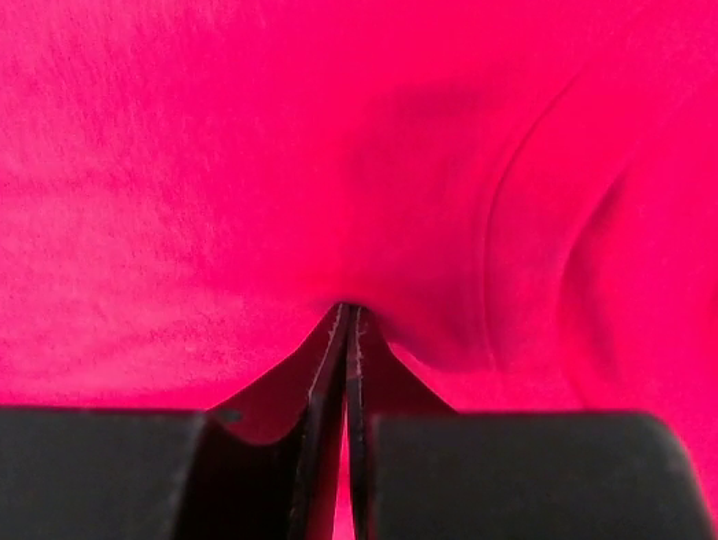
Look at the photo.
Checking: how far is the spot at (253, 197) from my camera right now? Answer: 0.136 m
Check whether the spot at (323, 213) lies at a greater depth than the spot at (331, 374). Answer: Yes
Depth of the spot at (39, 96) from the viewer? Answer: 0.128 m
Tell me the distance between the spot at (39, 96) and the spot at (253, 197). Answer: 0.055 m
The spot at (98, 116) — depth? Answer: 0.129 m
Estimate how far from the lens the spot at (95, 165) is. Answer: 0.134 m
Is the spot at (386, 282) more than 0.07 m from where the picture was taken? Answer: Yes
